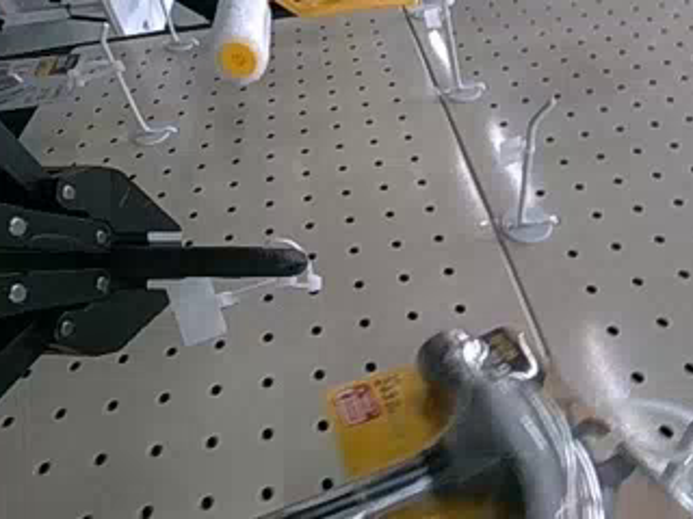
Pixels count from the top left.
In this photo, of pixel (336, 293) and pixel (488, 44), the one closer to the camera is pixel (336, 293).
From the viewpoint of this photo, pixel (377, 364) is 26.5 cm away.
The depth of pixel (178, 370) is 27.8 cm.
